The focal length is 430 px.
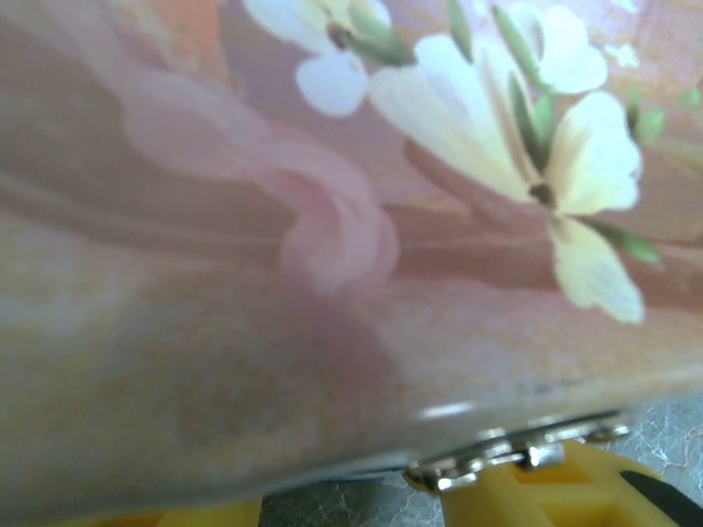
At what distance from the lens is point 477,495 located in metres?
0.065

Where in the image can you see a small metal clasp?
(494,459)

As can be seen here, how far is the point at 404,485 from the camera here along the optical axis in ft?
0.355

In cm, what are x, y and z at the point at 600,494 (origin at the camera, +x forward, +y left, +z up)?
(5.8, -3.4, -3.1)

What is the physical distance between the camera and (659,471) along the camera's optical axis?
0.450 feet

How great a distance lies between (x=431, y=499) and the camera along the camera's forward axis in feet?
0.359

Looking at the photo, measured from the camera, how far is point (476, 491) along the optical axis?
0.066m

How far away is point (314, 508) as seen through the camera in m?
0.100

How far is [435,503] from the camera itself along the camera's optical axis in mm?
110

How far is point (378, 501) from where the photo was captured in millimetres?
105
